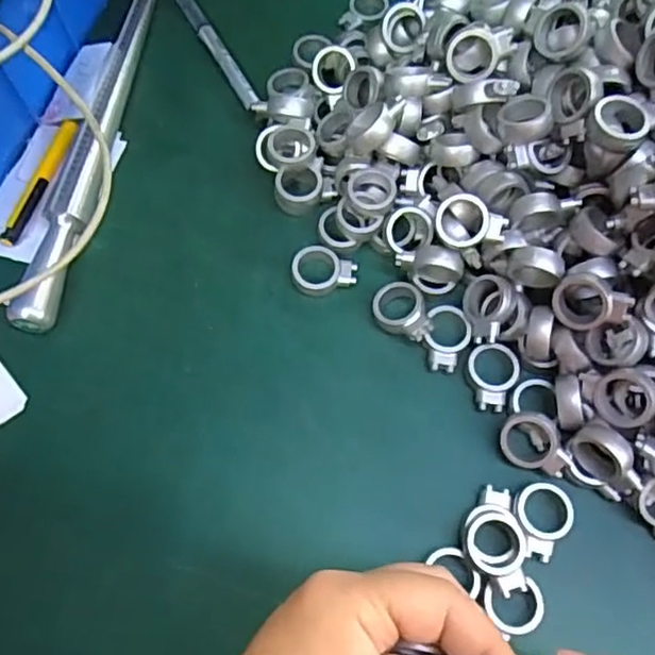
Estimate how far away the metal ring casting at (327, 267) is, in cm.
34.4
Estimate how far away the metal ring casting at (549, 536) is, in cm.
29.5
